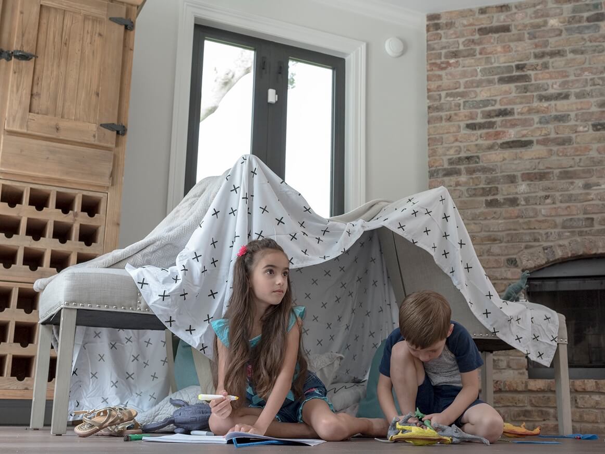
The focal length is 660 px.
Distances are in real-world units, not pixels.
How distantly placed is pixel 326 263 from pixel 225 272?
0.76 meters

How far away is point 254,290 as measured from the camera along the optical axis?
2.13m

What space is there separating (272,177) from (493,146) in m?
2.36

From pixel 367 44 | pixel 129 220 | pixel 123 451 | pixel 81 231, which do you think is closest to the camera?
pixel 123 451

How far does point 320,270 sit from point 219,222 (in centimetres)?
76

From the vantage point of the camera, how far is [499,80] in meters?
4.38

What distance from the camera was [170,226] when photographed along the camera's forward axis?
2.50m

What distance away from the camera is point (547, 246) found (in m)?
4.06

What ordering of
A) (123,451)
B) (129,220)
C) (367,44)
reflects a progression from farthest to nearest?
(367,44)
(129,220)
(123,451)

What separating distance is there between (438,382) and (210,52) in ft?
9.13

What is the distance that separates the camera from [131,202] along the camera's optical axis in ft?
12.2

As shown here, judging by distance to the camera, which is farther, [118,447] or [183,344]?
[183,344]

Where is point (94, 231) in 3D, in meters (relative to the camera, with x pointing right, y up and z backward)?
(-0.96, -0.02, -3.06)

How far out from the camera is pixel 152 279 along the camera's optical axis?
2.15 metres

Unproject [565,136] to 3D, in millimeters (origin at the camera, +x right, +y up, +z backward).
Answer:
(1658, 570, -4180)

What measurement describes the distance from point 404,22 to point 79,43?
2472 millimetres

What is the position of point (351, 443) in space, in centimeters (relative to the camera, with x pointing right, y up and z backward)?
(14, -61, -186)

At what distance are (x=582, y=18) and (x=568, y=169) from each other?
3.36 feet

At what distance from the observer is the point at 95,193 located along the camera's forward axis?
3027mm

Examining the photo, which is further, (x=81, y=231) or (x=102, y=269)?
(x=81, y=231)

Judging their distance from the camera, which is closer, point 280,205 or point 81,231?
point 280,205

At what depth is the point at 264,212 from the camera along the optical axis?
7.59 ft

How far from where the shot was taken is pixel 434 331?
2045mm
